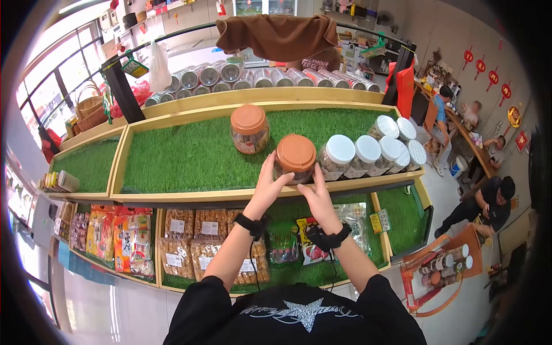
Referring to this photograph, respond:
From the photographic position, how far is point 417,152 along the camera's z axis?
463mm

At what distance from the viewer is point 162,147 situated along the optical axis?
1.826 feet

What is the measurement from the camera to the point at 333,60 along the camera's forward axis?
3.437 ft

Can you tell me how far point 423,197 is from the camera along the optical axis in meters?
0.95

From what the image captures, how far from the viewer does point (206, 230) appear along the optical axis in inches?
29.37

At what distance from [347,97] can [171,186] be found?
778 millimetres

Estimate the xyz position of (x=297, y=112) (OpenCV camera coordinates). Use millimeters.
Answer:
(85, -204, 618)

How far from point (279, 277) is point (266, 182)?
566 millimetres

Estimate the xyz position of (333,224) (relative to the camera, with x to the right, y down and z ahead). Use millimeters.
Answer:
(121, 113, 332)

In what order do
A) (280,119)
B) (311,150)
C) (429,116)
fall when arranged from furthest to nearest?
(429,116), (280,119), (311,150)

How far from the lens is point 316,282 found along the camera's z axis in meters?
0.67

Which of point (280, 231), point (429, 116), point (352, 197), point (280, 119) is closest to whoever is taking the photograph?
point (280, 119)

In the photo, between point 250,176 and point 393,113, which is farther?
point 393,113

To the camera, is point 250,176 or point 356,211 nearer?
point 250,176

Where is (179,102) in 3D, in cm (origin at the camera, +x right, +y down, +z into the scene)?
(-39.5, -27.7, 62.0)

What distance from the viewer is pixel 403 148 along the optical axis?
0.46 metres

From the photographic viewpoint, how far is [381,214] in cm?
78.6

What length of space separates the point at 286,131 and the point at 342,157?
25.5cm

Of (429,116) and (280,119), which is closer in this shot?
(280,119)

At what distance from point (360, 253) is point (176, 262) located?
754mm

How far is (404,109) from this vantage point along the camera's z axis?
1.909ft

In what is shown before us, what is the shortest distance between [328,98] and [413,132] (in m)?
0.38

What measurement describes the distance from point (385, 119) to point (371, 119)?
5.08 inches
